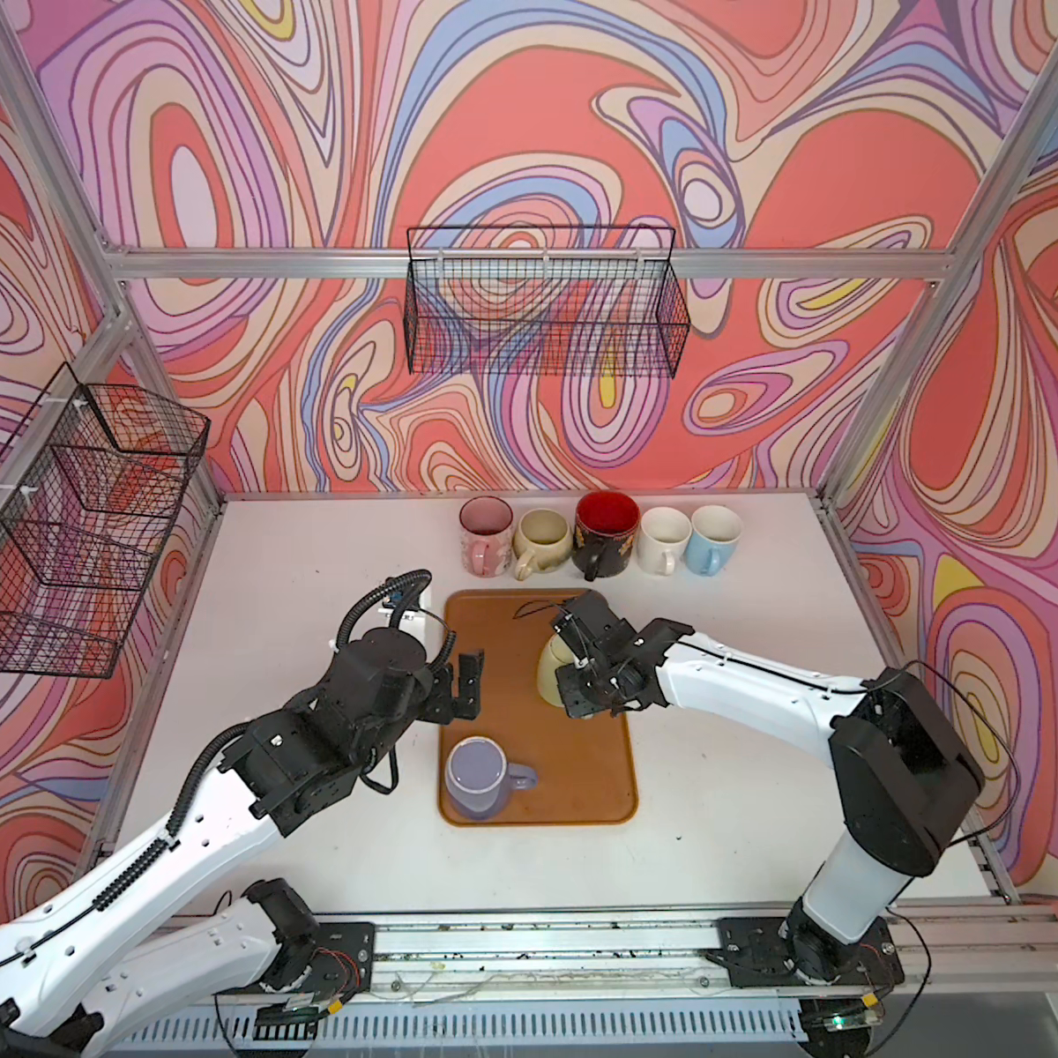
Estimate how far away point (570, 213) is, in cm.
89.4
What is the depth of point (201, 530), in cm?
123.5
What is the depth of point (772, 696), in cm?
53.6
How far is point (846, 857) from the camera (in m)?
0.57
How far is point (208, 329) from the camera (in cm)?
100.1
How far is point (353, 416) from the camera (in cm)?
114.0
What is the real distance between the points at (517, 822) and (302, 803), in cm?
44.0
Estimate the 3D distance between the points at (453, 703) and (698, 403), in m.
0.75
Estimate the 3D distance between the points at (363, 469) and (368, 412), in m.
0.13
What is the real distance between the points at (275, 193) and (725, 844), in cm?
104.1
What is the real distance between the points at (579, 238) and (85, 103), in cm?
63.4
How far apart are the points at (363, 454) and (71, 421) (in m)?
0.49
